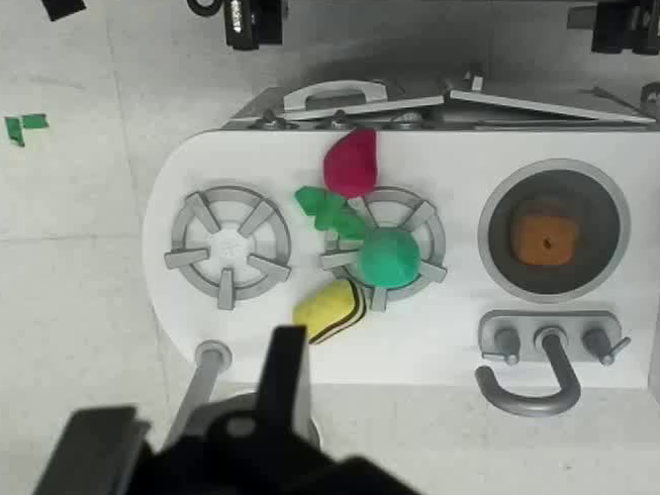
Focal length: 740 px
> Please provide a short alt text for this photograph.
A toy kitchen with colourful objects on its white top is seen from above.
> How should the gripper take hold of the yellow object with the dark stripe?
Grasp it gently across its narrower sides.
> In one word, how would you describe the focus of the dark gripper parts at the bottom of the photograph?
Blurry
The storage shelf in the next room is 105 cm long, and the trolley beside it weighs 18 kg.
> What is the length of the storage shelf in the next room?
105 cm
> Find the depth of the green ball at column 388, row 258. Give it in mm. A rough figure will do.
about 784 mm
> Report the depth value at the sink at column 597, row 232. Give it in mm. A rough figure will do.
about 799 mm
